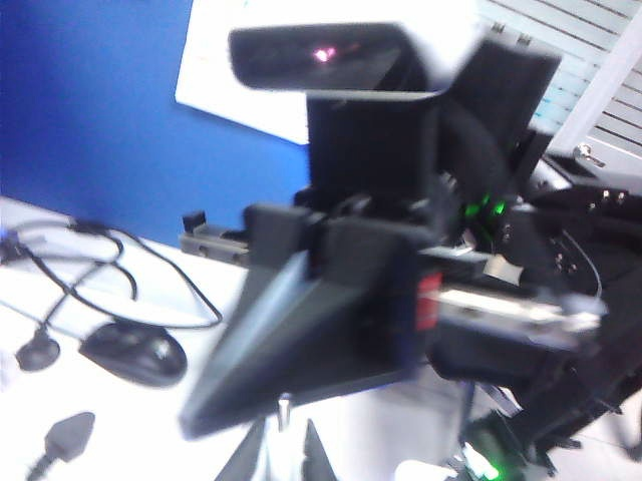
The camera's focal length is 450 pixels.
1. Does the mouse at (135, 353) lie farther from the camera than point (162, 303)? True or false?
false
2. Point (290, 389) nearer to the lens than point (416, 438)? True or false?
true
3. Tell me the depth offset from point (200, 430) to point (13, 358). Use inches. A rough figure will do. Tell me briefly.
by 11 in
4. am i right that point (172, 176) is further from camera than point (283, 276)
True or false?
true
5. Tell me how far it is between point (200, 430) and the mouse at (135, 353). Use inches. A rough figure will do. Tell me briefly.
About 15 in.
